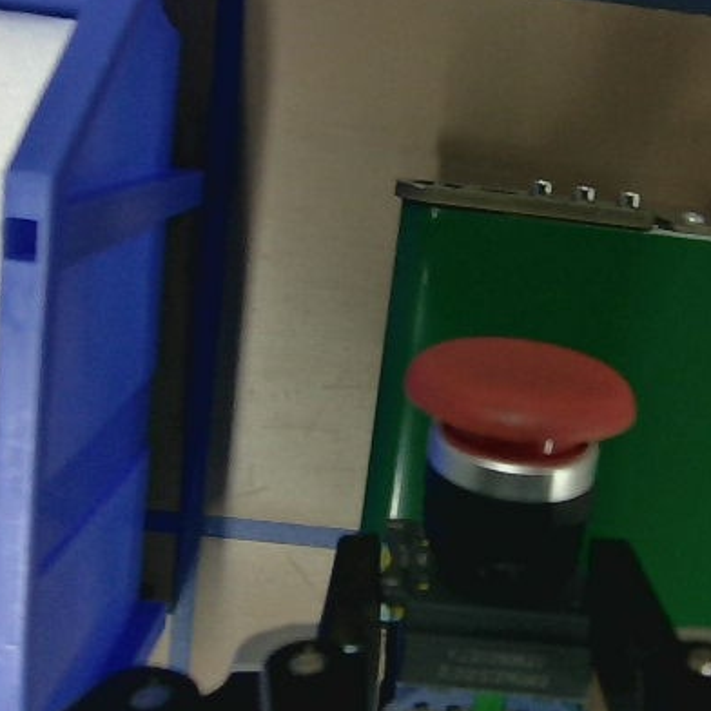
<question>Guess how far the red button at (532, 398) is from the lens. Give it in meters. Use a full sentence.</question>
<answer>From the lens, the red button at (532, 398) is about 0.131 m away.</answer>
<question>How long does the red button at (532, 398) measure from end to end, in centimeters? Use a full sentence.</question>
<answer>Measured end to end, the red button at (532, 398) is approximately 3.6 cm.</answer>
